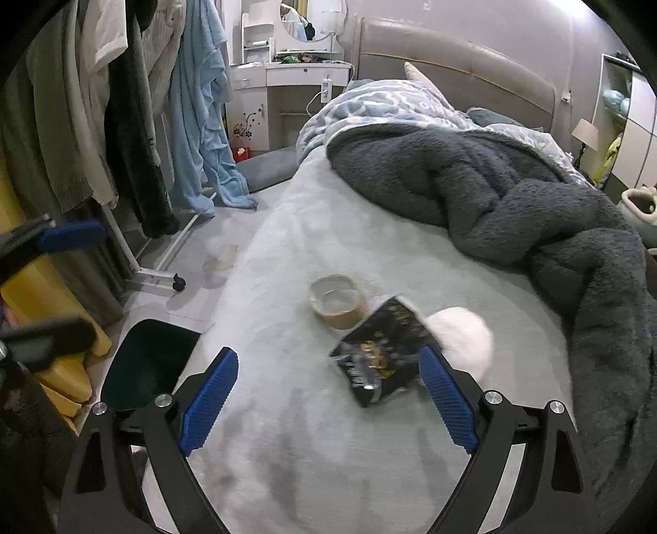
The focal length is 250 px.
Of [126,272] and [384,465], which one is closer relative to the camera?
[384,465]

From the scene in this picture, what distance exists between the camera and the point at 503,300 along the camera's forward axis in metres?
0.25

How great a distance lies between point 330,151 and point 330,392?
39.4cm

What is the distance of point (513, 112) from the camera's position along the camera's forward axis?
1.06m

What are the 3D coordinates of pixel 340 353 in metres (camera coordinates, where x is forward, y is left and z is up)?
(0.181, -0.010, -0.057)

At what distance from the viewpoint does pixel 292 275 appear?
0.877 ft

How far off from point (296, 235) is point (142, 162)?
0.45 m

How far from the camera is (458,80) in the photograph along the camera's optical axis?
1035 millimetres

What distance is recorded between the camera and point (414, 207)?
0.33 meters

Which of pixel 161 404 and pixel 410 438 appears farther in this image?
pixel 410 438

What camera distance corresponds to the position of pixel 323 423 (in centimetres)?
16.1

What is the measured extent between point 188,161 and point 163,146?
0.14m

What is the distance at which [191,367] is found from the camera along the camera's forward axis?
0.20 metres

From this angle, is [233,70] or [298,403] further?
[233,70]

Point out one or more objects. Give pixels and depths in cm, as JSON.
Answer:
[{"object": "black snack wrapper", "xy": [380, 357], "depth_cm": 16.5}, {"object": "white crumpled wad", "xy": [464, 335], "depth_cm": 16.1}, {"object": "dark teal trash bin", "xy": [144, 366], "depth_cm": 39.6}, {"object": "tape roll", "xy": [338, 302], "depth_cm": 22.5}, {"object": "dark grey fleece blanket", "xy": [513, 206], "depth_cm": 24.1}, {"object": "white dresser", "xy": [288, 82], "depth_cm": 113.2}]

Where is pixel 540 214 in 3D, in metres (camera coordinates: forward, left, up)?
(0.208, -0.246, 0.072)

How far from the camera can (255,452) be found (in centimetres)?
14.3

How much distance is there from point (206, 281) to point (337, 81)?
1.25 m
